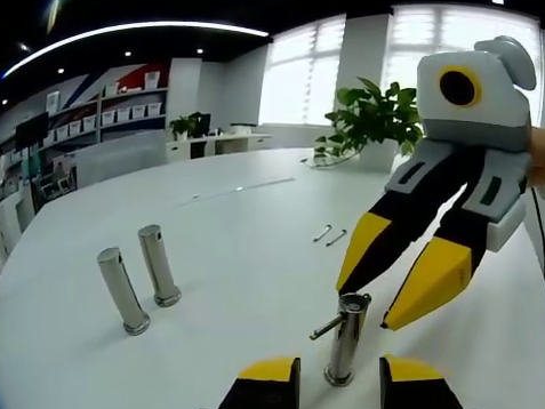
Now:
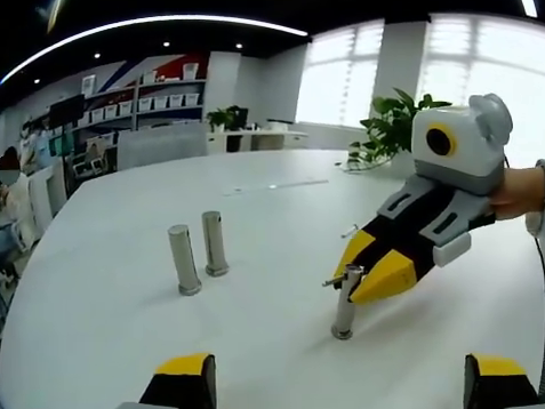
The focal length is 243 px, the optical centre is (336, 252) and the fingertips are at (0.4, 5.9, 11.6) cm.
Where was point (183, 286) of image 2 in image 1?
[127, 323]
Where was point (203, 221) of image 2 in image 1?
[140, 239]
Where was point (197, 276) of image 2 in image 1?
[143, 308]
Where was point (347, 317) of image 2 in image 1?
[337, 356]
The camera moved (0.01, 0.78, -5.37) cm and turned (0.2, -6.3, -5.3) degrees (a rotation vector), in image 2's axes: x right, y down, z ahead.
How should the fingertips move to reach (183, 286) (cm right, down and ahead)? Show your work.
In image 1: (127, 323)
Lens distortion: too large to triangulate
Estimated depth ≈ 19.5 cm
Right of the camera ≈ -14.5 cm
Down from the camera ≈ 3.2 cm
From the fingertips = (right, down, depth) - fingertips = (-14.5, 3.2, 19.5) - (0.4, 5.9, 11.6) = (-14.9, -2.7, 7.9) cm
Is that point where the fingertips would close? no
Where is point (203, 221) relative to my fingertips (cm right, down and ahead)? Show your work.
In image 1: (140, 239)
Lens distortion: too large to triangulate
Estimated depth ≈ 20.5 cm
Right of the camera ≈ -12.6 cm
Down from the camera ≈ -3.0 cm
From the fingertips = (right, down, depth) - fingertips = (-12.6, -3.0, 20.5) - (0.4, 5.9, 11.6) = (-13.0, -8.9, 8.9) cm
Is that point where the fingertips would close? no
